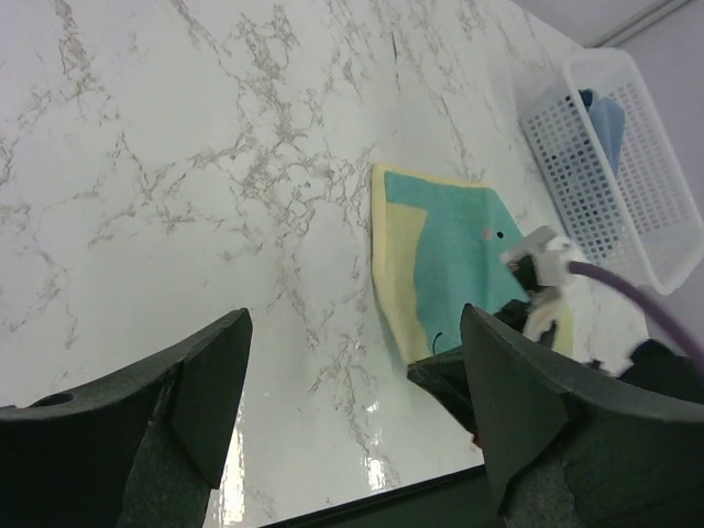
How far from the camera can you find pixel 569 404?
0.073m

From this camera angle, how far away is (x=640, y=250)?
1.804ft

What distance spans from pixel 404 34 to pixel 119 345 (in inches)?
19.12

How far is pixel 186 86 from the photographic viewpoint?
36.5cm

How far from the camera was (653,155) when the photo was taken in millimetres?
717

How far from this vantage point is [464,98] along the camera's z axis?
0.588 m

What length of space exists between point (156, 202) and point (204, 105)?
10.1cm

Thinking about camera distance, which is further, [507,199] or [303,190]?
[507,199]

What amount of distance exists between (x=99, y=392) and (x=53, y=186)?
0.921ft

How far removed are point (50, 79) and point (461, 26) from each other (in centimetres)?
53.5

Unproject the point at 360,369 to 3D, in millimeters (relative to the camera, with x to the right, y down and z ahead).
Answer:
(2, 95, 398)

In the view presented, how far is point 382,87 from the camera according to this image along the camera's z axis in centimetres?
50.1

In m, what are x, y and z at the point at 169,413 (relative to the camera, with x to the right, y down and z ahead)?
(-0.038, 0.030, 0.087)

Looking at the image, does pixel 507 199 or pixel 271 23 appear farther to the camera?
pixel 507 199

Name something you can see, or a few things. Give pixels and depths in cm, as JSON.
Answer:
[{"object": "white perforated basket", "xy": [633, 187], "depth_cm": 75.2}, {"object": "towel", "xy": [451, 246], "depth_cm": 49.9}]

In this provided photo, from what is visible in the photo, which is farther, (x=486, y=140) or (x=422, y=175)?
(x=486, y=140)

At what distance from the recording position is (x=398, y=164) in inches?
19.18

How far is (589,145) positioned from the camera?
1.825ft
